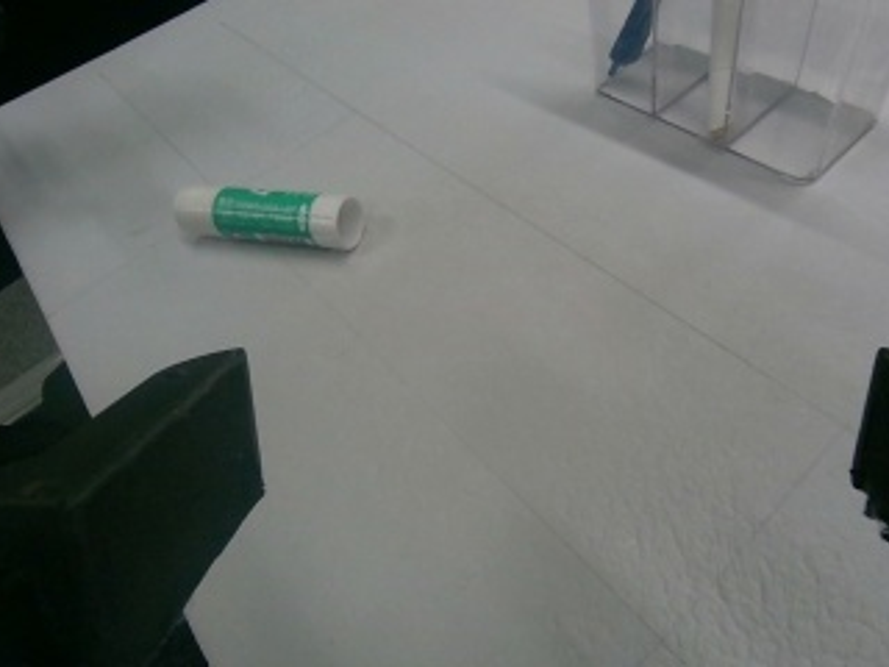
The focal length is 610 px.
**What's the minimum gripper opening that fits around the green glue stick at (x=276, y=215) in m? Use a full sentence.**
The width of the green glue stick at (x=276, y=215) is 0.024 m.

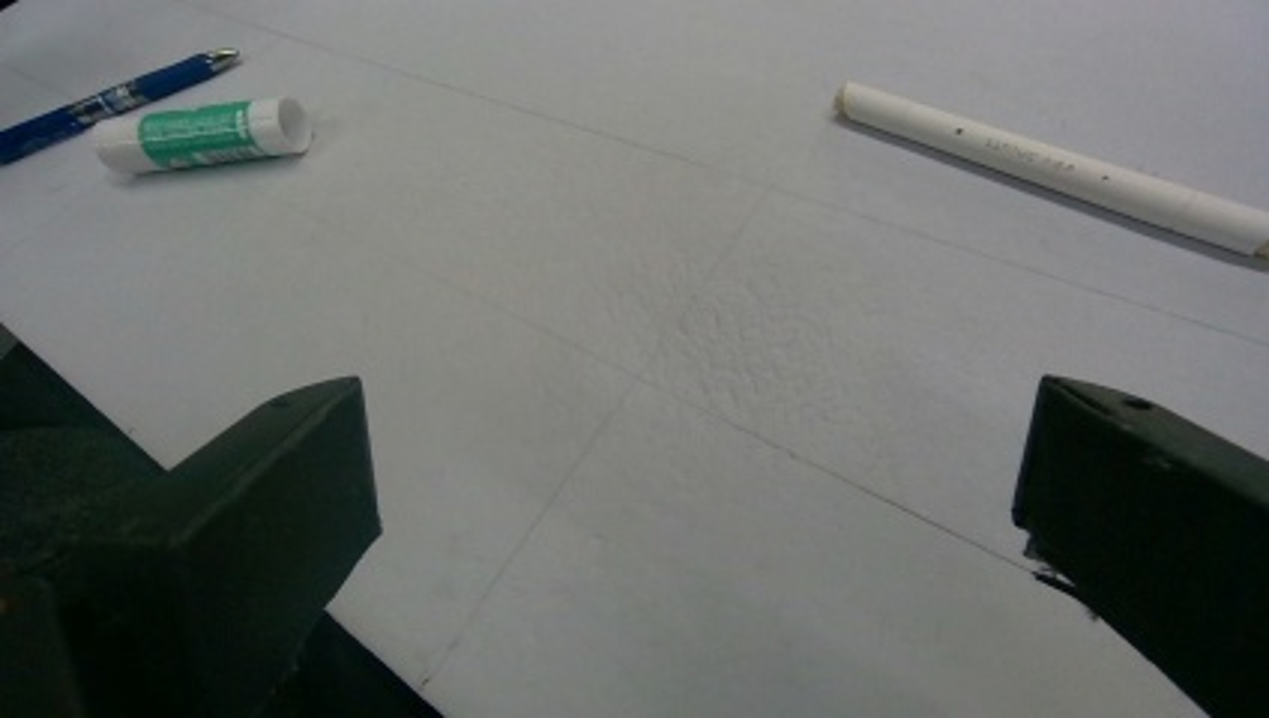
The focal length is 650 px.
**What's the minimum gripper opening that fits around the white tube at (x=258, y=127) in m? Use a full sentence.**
The width of the white tube at (x=258, y=127) is 0.023 m.

